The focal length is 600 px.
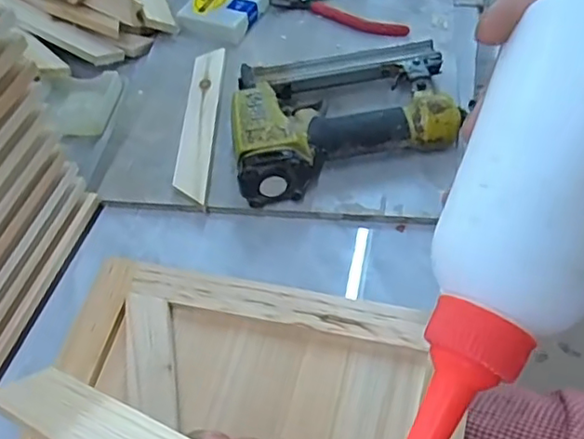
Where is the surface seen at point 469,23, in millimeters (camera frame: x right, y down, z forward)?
(176, -194, 597)

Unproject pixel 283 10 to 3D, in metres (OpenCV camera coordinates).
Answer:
(-0.009, -0.218, 0.628)

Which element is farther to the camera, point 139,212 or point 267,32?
point 267,32

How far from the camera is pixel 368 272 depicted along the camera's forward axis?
16.61 inches

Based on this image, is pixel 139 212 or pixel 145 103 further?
pixel 145 103

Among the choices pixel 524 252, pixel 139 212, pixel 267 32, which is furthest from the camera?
pixel 267 32

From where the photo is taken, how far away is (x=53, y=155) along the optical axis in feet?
1.398

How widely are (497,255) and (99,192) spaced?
38.4 cm

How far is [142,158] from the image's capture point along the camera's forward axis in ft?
1.647

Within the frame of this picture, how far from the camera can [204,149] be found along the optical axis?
492 millimetres

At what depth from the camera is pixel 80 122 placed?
0.549 m

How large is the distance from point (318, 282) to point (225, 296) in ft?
0.221

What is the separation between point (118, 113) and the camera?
21.34 inches

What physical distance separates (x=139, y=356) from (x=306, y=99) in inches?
10.47

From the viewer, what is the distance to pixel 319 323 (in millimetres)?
383

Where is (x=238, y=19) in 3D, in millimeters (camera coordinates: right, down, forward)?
(-53, -199, 599)

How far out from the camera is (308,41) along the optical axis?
1.969 ft

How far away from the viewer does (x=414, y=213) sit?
446mm

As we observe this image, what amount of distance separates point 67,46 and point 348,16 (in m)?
0.276

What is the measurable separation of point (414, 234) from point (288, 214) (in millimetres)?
96

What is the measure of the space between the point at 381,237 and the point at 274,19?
0.297m

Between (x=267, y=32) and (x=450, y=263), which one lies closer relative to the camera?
(x=450, y=263)

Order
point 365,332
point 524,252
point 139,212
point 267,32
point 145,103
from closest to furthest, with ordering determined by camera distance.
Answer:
point 524,252 → point 365,332 → point 139,212 → point 145,103 → point 267,32
